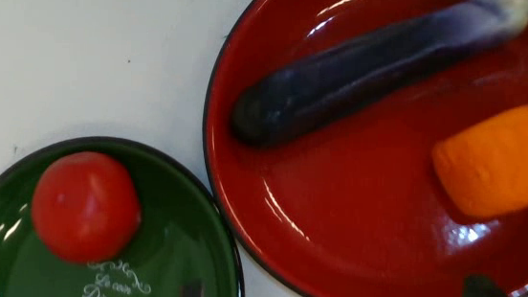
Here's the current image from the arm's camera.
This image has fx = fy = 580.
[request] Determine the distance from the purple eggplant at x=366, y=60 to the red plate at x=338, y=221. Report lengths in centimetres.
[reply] 10.3 centimetres
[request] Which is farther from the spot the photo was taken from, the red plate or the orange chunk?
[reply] The red plate
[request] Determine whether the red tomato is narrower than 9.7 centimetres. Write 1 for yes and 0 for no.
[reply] 1
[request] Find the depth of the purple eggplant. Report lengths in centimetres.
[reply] 35.0 centimetres
